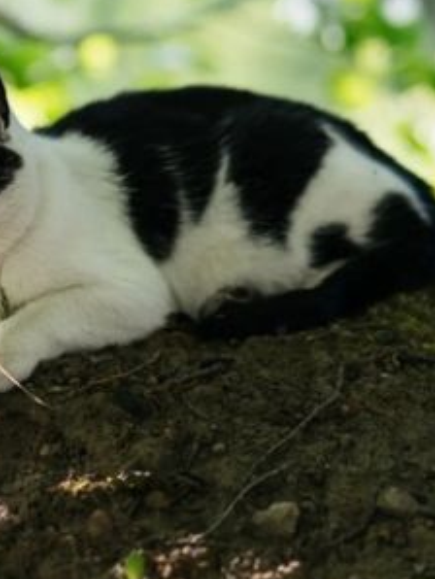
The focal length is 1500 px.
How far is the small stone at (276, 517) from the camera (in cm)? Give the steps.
Edge pixels: (252, 519), (299, 519)
Real size ≈ 6.3 cm
Size in the image = 299 - 252 = 47 px
Depth = focal length × real size / size in the image = 1500 × 6.3 / 47 = 201.1 cm
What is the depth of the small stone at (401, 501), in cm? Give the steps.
Edge pixels: (377, 496), (420, 508)
Real size ≈ 6.1 cm
Size in the image = √((420 - 377)² + (508 - 496)²) = 45 px
Depth = focal length × real size / size in the image = 1500 × 6.1 / 45 = 203.3 cm
